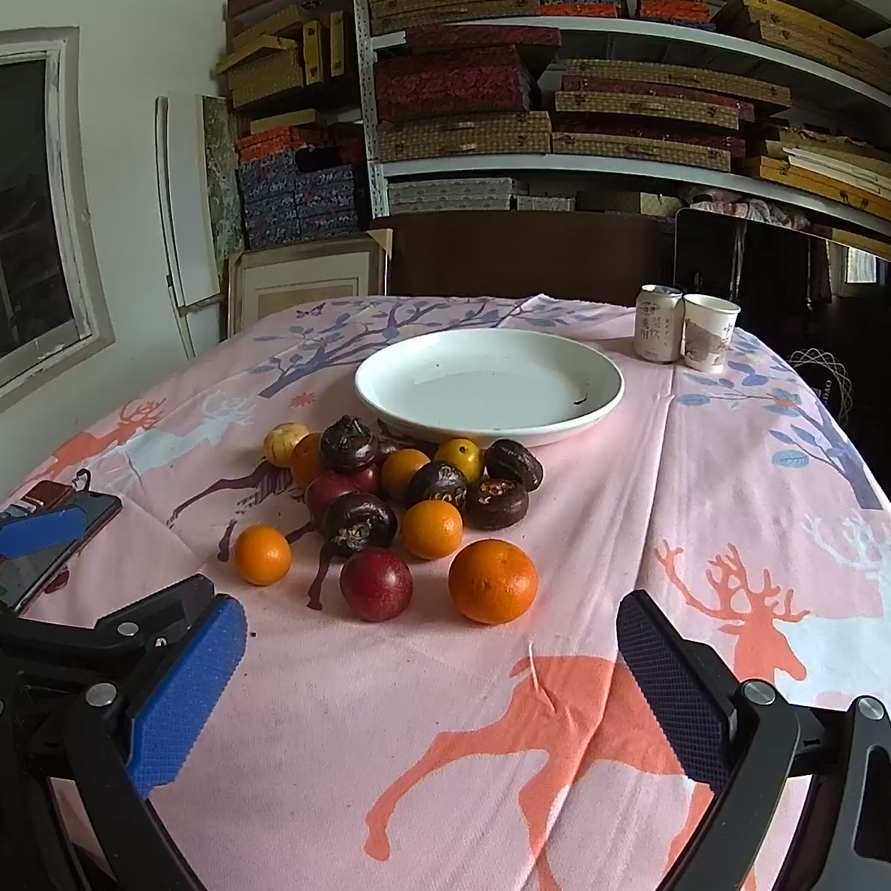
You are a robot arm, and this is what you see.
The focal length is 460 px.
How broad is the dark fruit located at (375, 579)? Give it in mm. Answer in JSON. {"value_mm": 37}
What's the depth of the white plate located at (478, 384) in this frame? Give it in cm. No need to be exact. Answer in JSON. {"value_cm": 47}
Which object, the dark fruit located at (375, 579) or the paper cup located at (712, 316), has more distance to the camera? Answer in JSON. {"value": "paper cup"}
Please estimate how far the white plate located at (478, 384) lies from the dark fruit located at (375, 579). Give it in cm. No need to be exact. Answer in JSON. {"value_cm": 29}
